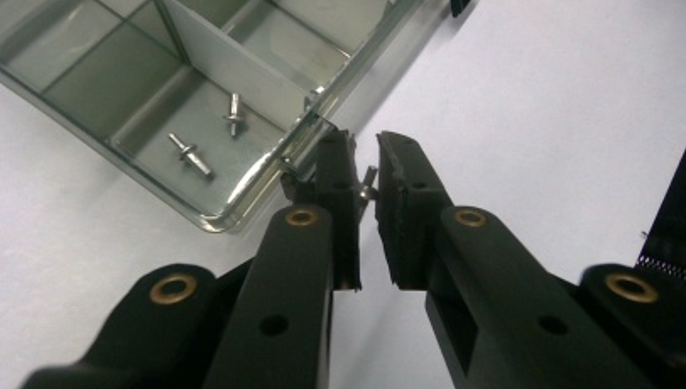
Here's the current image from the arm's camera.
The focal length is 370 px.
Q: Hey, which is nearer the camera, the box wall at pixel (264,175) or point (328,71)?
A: Looks like the box wall at pixel (264,175).
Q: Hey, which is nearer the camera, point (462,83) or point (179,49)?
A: Looks like point (179,49).
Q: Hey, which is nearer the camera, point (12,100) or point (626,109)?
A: Looks like point (12,100).
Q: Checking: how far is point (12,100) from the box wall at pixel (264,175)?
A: Roughly 11.7cm in a straight line.
